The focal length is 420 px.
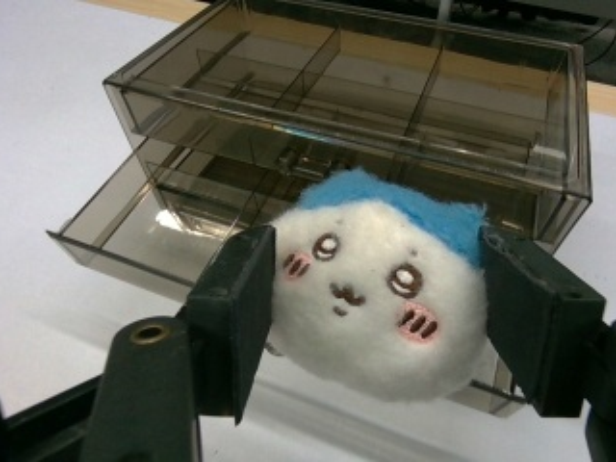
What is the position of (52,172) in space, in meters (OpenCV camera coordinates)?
(-0.193, -0.045, 0.333)

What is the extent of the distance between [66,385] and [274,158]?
6.26 inches

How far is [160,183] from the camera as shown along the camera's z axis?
0.860ft

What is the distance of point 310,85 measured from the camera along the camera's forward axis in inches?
10.28

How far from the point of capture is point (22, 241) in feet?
0.95

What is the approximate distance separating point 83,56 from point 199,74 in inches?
9.91

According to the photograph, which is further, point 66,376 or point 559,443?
point 66,376

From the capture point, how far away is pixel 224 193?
9.63 inches

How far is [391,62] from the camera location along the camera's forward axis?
0.853 feet

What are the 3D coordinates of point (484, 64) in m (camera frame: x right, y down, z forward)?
(0.104, -0.099, 0.239)

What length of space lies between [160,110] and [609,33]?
211.0 cm

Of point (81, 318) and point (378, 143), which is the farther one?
point (81, 318)

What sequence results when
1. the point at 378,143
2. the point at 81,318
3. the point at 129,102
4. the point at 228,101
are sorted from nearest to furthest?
1. the point at 378,143
2. the point at 228,101
3. the point at 129,102
4. the point at 81,318

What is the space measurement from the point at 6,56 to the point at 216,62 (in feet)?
1.00

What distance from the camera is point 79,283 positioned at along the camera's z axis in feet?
0.87

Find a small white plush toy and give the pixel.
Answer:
(380, 301)

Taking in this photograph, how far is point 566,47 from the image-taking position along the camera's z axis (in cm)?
22.3

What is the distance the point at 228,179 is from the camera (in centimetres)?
24.0
